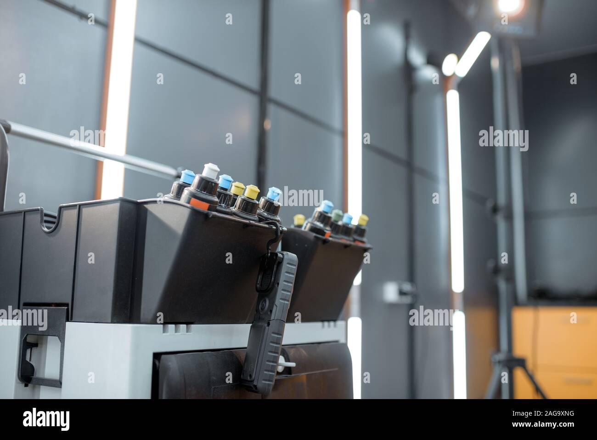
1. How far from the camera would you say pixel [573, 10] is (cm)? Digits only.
591.9
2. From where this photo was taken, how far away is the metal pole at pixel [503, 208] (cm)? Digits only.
482.2
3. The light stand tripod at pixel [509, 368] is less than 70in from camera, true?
No.
